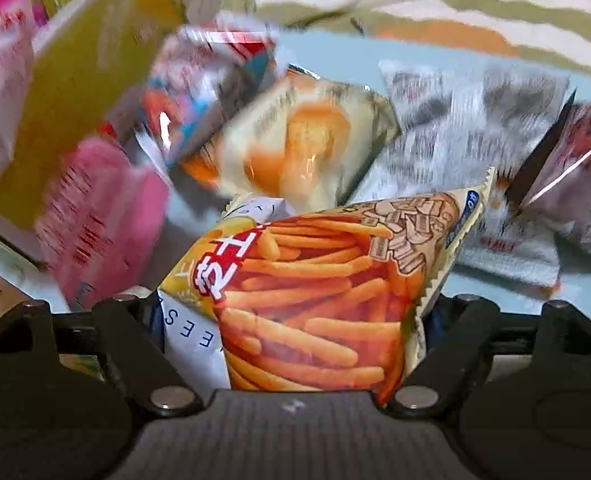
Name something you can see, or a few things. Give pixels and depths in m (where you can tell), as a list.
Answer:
- orange fries-picture bag (315, 282)
- grey printed bag (465, 115): 0.163 m
- bread bag (304, 137): 0.207 m
- light-blue tabletop (566, 293)
- pink bag (103, 210): 0.207 m

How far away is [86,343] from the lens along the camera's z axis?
3.19 inches

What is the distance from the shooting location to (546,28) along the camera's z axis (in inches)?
19.18

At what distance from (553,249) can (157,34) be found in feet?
1.060

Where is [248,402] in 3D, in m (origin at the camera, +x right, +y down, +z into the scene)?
(-0.007, 0.025, 0.061)

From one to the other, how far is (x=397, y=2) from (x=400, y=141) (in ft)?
1.690

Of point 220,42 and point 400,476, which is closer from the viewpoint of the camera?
point 400,476

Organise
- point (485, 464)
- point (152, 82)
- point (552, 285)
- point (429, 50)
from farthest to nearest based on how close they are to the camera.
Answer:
point (429, 50), point (152, 82), point (552, 285), point (485, 464)

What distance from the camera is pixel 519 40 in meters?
0.493

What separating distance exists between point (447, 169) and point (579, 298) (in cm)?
10.5

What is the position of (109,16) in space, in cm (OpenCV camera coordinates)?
(-13.5, -15.6, 24.6)

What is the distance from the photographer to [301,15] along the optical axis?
2.004 feet

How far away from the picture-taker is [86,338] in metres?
0.081

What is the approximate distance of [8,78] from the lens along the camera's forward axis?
125 millimetres

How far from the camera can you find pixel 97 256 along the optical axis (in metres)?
0.212

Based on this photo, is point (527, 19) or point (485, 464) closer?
point (485, 464)

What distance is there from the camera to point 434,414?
0.190 feet

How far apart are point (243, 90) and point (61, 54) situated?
128mm
